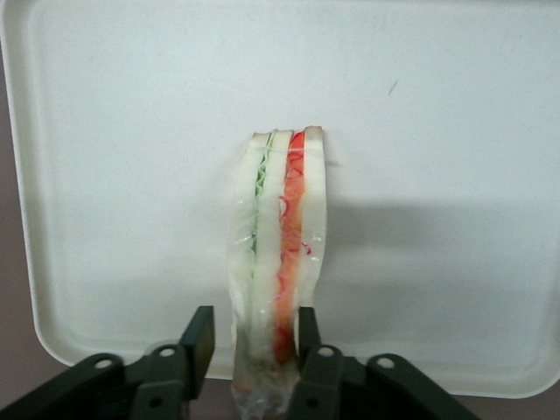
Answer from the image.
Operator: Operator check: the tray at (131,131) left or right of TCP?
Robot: Looks like left.
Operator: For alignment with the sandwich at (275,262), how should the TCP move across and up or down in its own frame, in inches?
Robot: Move 0.3 in right and 1.1 in up.
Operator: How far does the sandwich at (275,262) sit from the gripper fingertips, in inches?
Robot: My estimate: 1.2 in.
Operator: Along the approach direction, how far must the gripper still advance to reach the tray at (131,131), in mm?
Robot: 77 mm in the pointing direction.
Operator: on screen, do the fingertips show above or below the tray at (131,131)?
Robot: The fingertips appear below the tray at (131,131) in the image.
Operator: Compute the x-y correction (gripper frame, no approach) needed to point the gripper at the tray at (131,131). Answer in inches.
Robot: The gripper should go 3.4 in left and 3.8 in up.
